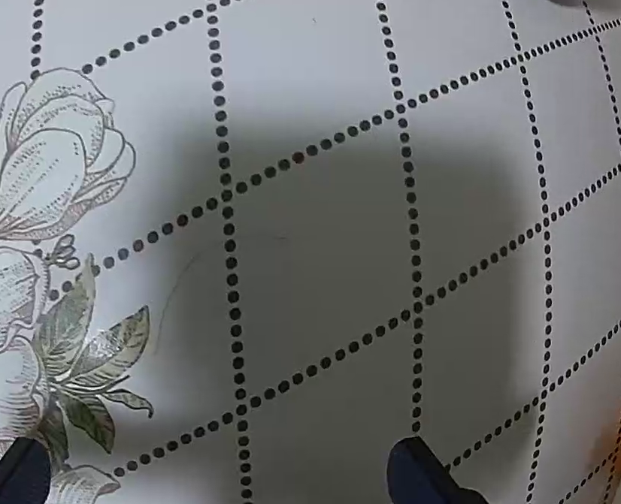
Point <134, 136> closer than point <513, 201>? Return a boolean.
=> True
Point <77, 459> closer than point <507, 180>? Return a boolean.
=> True
Point <431, 60> closer than point <34, 75>? Return a boolean.
=> False
From this vantage point, how far off is point <62, 102>?
=> 15.7 centimetres
What is the distance between point <431, 60> and point <62, 102>, measured point to point?
=> 15.8 centimetres
Find the distance between point <507, 180> and point <34, 75>.
=> 21.0 centimetres
